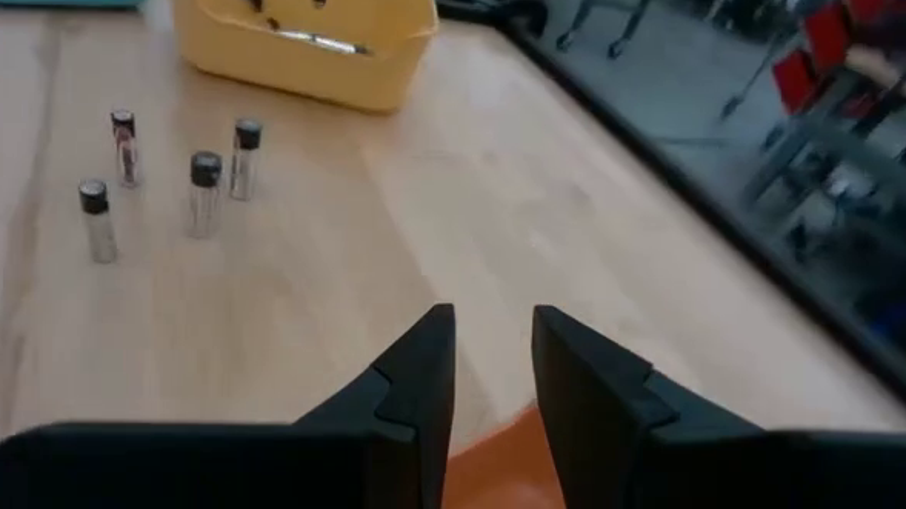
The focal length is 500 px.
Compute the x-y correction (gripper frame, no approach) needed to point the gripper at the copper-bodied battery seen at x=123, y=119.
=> Left by 176 millimeters and up by 23 millimeters.
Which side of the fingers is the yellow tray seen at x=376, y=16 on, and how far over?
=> Left by 82 millimeters.
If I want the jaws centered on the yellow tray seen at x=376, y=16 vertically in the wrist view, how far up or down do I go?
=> Up by 85 millimeters.
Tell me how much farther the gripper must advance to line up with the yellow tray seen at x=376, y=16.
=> 414 millimeters.
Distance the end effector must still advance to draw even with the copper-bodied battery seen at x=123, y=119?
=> 158 millimeters.
